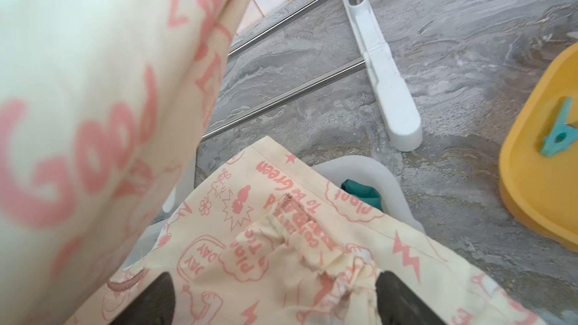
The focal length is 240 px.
> To get my fingers lined up with the teal clip at (564,135), which way and how far do I move sideways?
10.1in to the right to line up with the teal clip at (564,135).
> Ignoring left-right and up-down, how far ahead of the fingers along the gripper's pointing direction is the teal clip at (564,135)?
Around 5.5in forward.
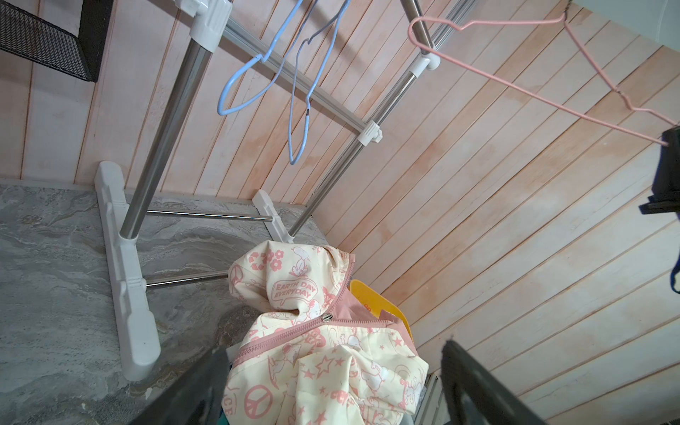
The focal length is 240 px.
> To get my fingers lined up with the cream pink-printed jacket at (329,365), which way and how far do I move sideways?
0.2in to the left to line up with the cream pink-printed jacket at (329,365).
> Ignoring left-right and up-down, how far ahead of the fingers along the gripper's pointing direction is the cream pink-printed jacket at (329,365)?
Around 4.0in forward.
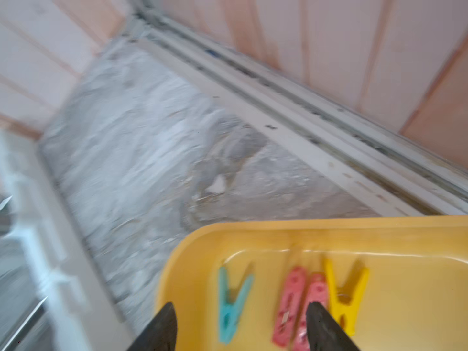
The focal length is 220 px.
> To get my fingers lined up with the teal clip at (229,309), which way and how far do I move sideways?
0.5in to the left to line up with the teal clip at (229,309).
> Ignoring left-right and up-down, how far ahead of the fingers along the gripper's pointing direction is the yellow tub at (462,317)?
Around 1.3in forward.
